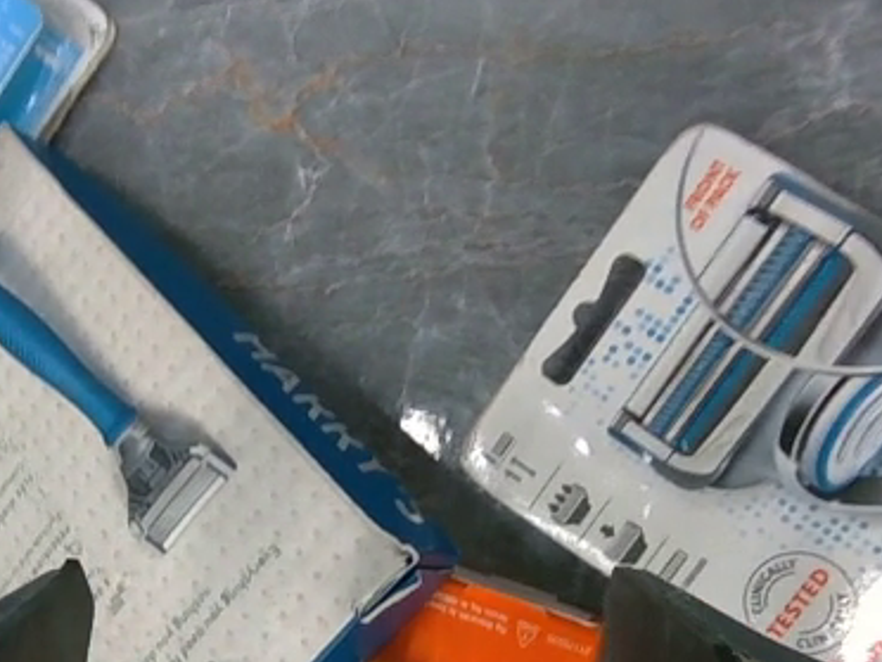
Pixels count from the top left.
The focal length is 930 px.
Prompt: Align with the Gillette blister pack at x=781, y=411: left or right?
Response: right

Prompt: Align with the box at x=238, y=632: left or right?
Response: left

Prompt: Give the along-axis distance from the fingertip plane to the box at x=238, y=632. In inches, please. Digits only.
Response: 1.2

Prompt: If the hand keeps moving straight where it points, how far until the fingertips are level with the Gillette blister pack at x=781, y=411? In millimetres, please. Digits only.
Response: 64

